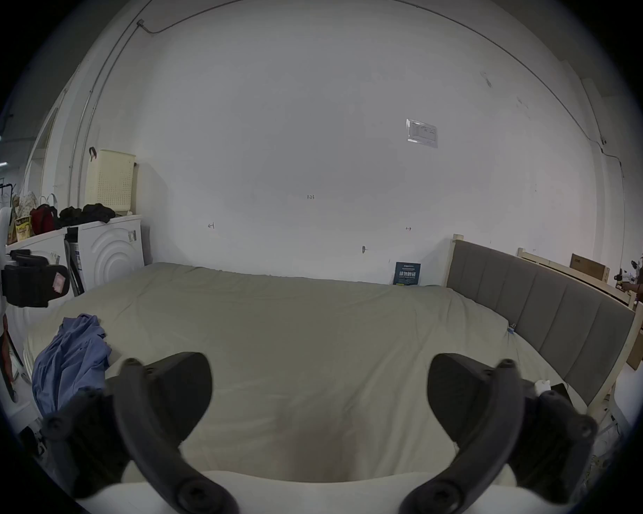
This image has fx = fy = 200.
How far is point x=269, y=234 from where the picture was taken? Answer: around 1.189 meters
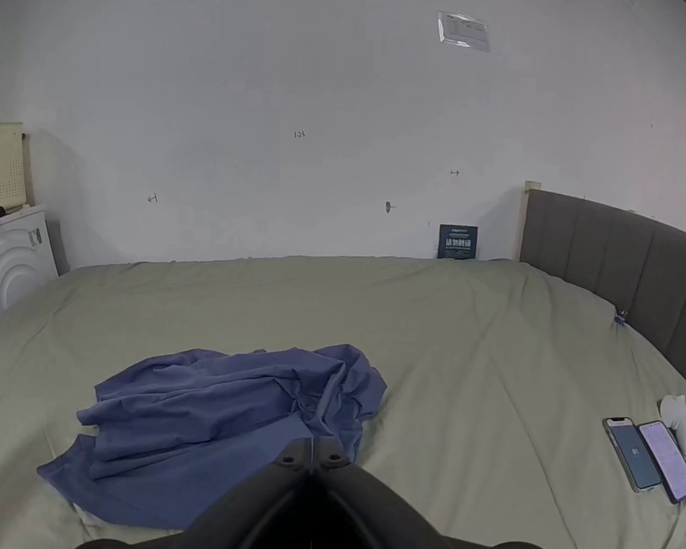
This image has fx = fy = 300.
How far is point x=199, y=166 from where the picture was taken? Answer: around 1.117 meters
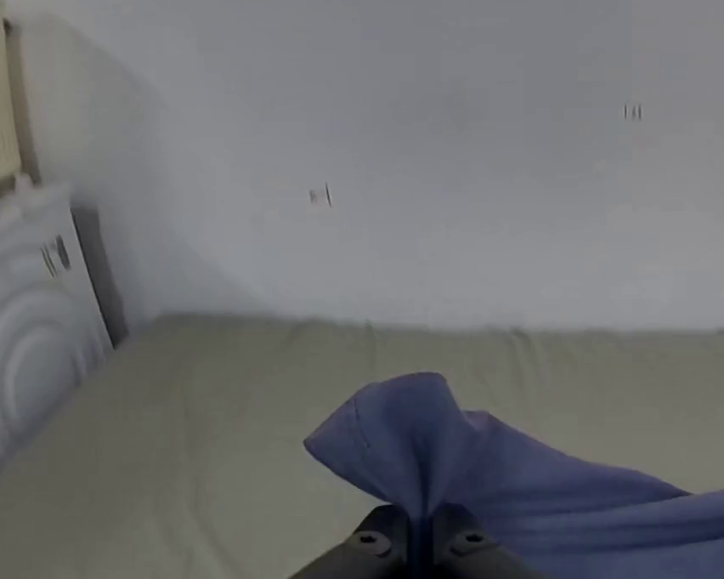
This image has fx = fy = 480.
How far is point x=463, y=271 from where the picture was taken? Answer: around 1.066 meters
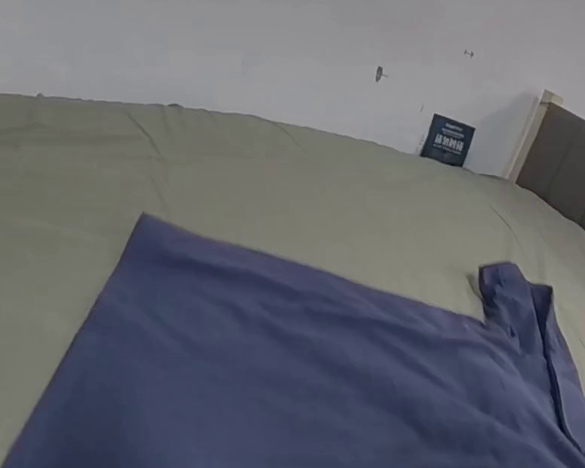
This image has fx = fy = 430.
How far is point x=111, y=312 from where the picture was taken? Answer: around 0.340 meters
